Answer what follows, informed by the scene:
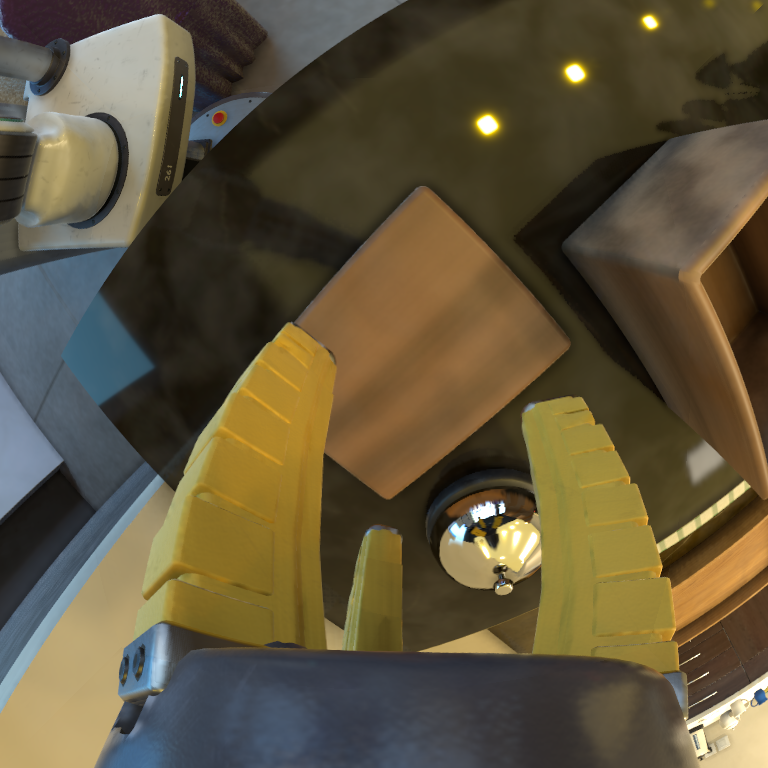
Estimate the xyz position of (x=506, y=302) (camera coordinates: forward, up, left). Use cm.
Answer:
(17.0, 3.7, -5.6)

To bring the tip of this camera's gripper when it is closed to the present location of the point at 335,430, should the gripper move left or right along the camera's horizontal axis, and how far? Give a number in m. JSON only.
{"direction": "left", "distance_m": 0.035}

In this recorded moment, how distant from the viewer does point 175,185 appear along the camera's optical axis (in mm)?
400

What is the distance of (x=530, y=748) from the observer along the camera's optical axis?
18mm

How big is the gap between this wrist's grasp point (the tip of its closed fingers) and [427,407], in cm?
6.3

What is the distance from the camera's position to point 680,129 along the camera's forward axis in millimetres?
136

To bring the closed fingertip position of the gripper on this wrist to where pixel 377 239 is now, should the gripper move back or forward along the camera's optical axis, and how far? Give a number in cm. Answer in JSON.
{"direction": "forward", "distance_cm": 3.0}

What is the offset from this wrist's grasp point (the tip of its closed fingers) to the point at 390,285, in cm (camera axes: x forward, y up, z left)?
(3.8, 6.8, 0.7)

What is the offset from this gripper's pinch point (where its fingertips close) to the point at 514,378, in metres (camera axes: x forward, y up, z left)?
(0.051, 0.027, -0.054)

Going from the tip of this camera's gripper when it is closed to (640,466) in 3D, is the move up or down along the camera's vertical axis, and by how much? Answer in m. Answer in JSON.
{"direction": "down", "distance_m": 0.032}

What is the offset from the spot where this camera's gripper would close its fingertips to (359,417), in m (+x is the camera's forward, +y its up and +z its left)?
(0.065, 0.007, 0.022)

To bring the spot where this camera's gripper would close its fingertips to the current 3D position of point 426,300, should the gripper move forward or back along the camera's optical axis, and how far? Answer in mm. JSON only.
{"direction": "forward", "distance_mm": 39}

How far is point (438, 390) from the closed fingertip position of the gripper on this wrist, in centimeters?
6.2

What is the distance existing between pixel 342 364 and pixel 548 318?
4.00 inches

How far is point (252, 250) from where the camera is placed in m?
0.185

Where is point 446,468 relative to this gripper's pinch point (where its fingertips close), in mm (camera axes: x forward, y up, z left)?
(95, -27, -28)

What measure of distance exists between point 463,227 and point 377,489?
146 millimetres

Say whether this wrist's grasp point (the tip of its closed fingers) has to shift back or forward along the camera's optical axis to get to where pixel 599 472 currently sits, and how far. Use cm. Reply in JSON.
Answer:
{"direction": "back", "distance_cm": 5.1}

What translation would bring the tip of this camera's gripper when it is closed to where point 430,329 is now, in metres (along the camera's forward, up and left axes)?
(0.045, 0.049, -0.012)

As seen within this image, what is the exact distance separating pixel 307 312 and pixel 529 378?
112mm
